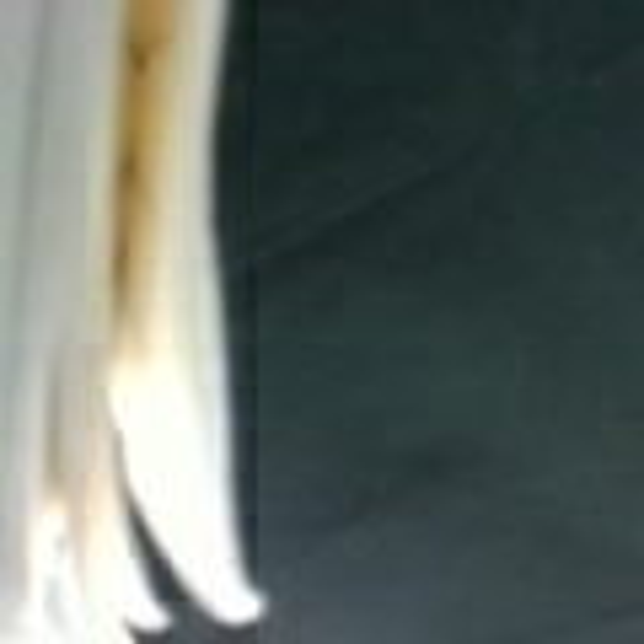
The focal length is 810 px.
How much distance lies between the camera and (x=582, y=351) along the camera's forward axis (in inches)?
19.09

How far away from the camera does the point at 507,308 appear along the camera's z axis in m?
0.48

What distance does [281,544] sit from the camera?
593mm

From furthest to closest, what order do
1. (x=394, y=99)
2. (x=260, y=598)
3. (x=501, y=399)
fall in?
(x=260, y=598) → (x=501, y=399) → (x=394, y=99)

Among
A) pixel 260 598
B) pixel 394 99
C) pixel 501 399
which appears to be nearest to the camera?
pixel 394 99

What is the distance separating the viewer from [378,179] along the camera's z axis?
17.95 inches

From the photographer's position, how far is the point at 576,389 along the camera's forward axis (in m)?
0.50

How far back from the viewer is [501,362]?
0.50 metres

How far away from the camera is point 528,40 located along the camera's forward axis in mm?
410

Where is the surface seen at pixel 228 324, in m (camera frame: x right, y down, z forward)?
(-0.076, -0.014, 0.515)

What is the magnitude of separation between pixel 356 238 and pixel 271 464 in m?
0.18

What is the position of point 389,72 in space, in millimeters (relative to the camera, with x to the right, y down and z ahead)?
(22, -145, 431)

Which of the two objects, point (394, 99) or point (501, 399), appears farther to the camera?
point (501, 399)

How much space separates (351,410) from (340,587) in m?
0.16

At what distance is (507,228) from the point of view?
45.6 centimetres

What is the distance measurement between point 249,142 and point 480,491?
270 millimetres

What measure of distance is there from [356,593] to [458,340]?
225mm

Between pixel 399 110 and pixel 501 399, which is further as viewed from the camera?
pixel 501 399

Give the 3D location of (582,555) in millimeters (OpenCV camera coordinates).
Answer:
(159, 141, 556)

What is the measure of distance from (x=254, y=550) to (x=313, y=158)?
0.30 metres

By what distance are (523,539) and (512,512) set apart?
0.02m

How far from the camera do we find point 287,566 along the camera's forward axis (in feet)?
1.98
